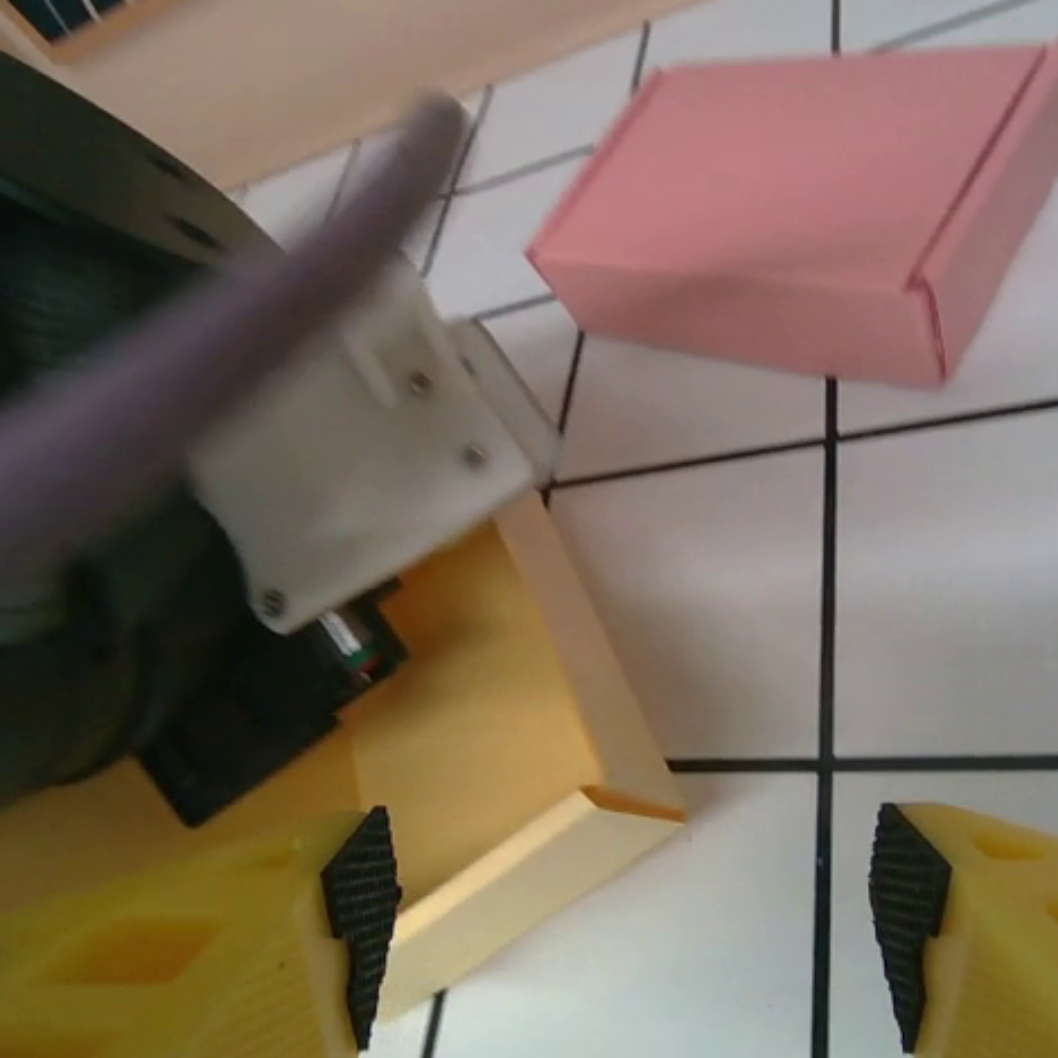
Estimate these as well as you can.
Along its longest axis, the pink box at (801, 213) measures 16.8 cm.
